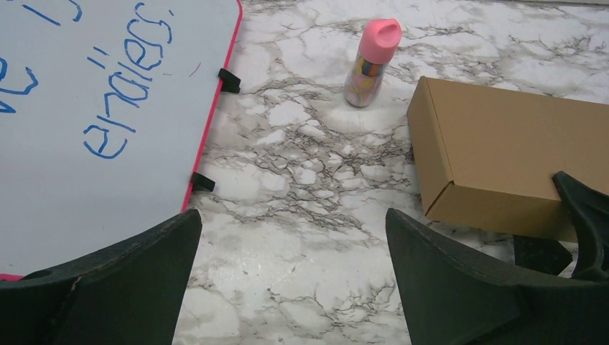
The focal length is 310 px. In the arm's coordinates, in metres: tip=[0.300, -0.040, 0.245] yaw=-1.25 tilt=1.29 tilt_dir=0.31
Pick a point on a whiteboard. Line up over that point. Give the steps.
Whiteboard: pixel (93, 108)
Going straight down, the gripper lands at: (287, 273)
Gap right in the picture ≈ -0.189 m
Gap up in the picture ≈ 0.135 m
Picture right, in the arm's axes = (cos(yaw), sin(yaw)) = (cos(-1.25), sin(-1.25)) = (0.315, -0.949)
Picture up, in the arm's axes = (-sin(yaw), cos(yaw)) = (0.949, 0.315)
Move = gap right × picture right + gap up × picture up = -0.189 × (0.315, -0.949) + 0.135 × (0.949, 0.315) = (0.069, 0.222) m
Goal = tip + move = (0.300, -0.040) + (0.069, 0.222) = (0.369, 0.182) m
Length of the move = √(0.069² + 0.222²) = 0.232 m
Lined up already (within 0.02 m)? 0.232 ≥ 0.02, so no
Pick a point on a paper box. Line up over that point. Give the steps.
Paper box: pixel (517, 144)
Going straight down, the gripper lands at: (287, 273)
Gap right in the picture ≈ 0.243 m
Gap up in the picture ≈ 0.124 m
Picture right, in the arm's axes = (cos(yaw), sin(yaw)) = (cos(-1.25), sin(-1.25)) = (0.315, -0.949)
Picture up, in the arm's axes = (-sin(yaw), cos(yaw)) = (0.949, 0.315)
Move = gap right × picture right + gap up × picture up = 0.243 × (0.315, -0.949) + 0.124 × (0.949, 0.315) = (0.194, -0.192) m
Goal = tip + move = (0.300, -0.040) + (0.194, -0.192) = (0.494, -0.232) m
Length of the move = √(0.194² + (-0.192)²) = 0.273 m
Lined up already (within 0.02 m)? 0.273 ≥ 0.02, so no
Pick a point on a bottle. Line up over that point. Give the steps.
Bottle: pixel (369, 65)
Going straight down, the gripper lands at: (287, 273)
Gap right in the picture ≈ 0.090 m
Gap up in the picture ≈ 0.225 m
Picture right, in the arm's axes = (cos(yaw), sin(yaw)) = (cos(-1.25), sin(-1.25)) = (0.315, -0.949)
Picture up, in the arm's axes = (-sin(yaw), cos(yaw)) = (0.949, 0.315)
Move = gap right × picture right + gap up × picture up = 0.090 × (0.315, -0.949) + 0.225 × (0.949, 0.315) = (0.242, -0.015) m
Goal = tip + move = (0.300, -0.040) + (0.242, -0.015) = (0.542, -0.055) m
Length of the move = √(0.242² + (-0.015)²) = 0.242 m
Lined up already (within 0.02 m)? 0.242 ≥ 0.02, so no
